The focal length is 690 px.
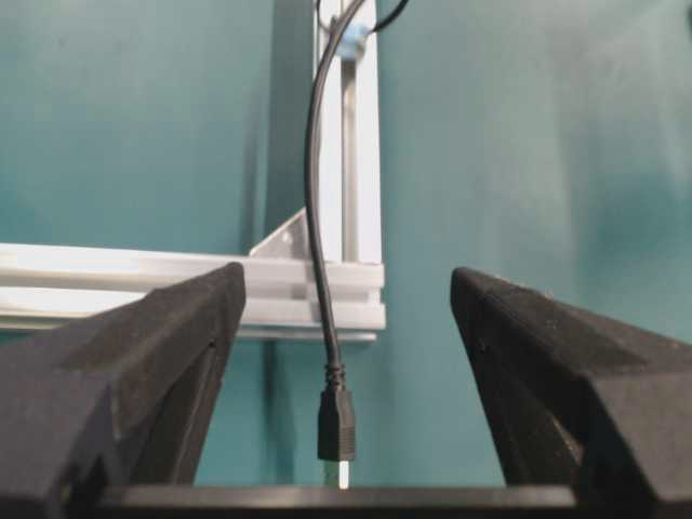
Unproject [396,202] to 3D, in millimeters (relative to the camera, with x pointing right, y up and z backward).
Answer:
(32, 27, -353)

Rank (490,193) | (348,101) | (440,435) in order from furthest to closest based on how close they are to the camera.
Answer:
1. (490,193)
2. (348,101)
3. (440,435)

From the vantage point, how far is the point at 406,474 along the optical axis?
0.994ft

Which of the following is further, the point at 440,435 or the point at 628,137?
the point at 628,137

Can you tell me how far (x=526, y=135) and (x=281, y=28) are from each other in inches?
5.81

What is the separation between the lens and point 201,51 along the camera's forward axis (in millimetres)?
362

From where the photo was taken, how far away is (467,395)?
1.054 feet

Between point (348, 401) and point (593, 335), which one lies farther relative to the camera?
point (348, 401)

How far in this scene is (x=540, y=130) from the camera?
1.266 ft

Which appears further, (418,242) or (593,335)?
(418,242)

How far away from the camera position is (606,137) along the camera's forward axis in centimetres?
39.2

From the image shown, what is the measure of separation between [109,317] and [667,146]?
0.376 meters

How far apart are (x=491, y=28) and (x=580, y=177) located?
0.105 metres

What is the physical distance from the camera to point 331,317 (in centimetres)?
29.3

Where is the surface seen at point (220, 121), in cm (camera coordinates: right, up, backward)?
(-5.8, 6.8, -34.9)

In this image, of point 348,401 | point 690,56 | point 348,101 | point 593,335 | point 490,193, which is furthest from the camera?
point 690,56

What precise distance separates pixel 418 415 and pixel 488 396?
0.594ft

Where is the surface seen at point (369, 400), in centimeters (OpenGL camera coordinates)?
(1.6, -6.6, -31.2)

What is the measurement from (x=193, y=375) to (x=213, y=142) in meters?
0.228

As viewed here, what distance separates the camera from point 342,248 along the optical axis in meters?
0.316

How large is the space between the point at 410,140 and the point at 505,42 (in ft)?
0.312

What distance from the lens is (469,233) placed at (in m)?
0.354

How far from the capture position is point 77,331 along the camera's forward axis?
9.8 cm
